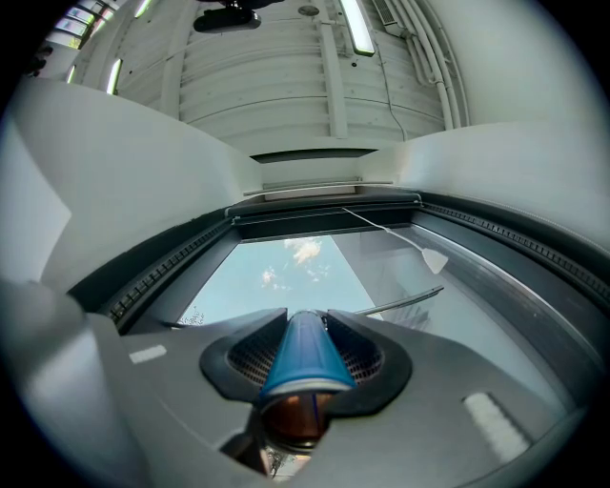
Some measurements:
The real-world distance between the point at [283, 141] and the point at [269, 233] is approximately 99.4 cm.
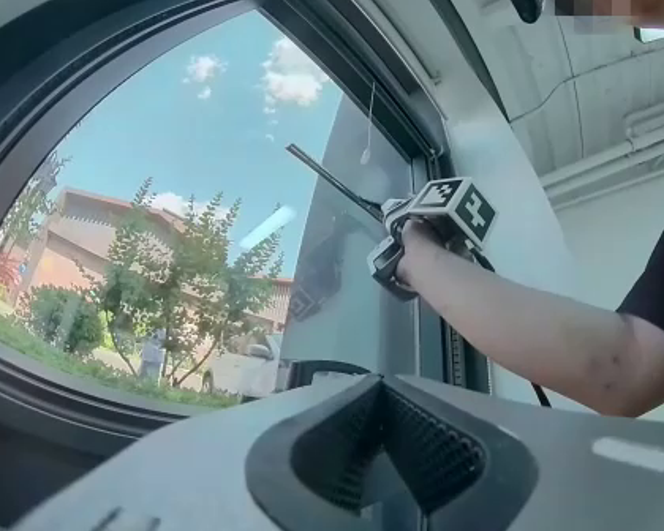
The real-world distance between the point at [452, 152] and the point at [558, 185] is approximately 149.1 cm.
